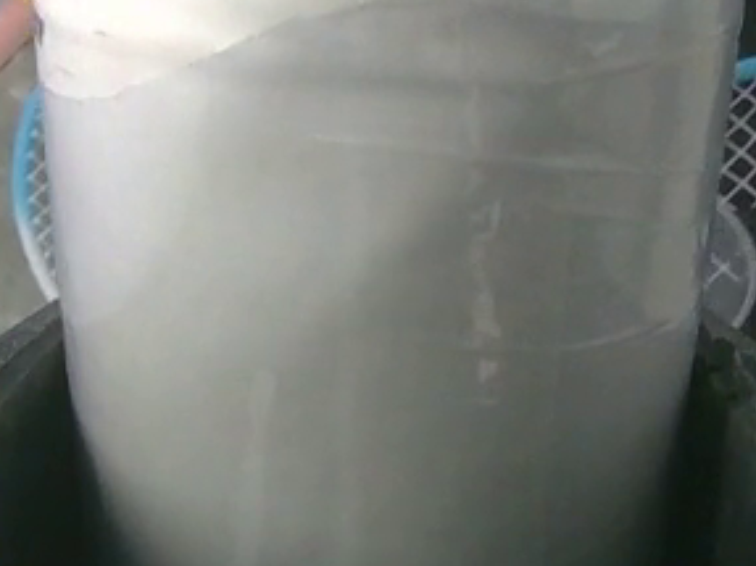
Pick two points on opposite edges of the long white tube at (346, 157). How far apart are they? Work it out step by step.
Actual size ≈ 5.6 cm
Edges: (48, 157), (715, 157)
Size in the image = 715 - 48 = 667 px
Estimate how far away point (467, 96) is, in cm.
8.2
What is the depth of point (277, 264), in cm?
8.5
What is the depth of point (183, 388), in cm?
9.1
